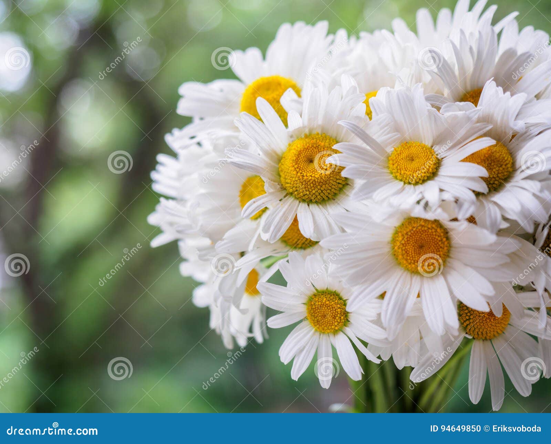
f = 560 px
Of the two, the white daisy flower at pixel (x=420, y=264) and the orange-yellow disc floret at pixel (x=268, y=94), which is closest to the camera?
white daisy flower
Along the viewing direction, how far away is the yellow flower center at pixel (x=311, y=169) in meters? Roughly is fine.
0.16
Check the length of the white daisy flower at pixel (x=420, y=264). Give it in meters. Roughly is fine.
0.05
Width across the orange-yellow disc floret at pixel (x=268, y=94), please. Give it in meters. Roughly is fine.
0.02
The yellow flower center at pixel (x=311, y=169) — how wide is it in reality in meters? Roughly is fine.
0.02
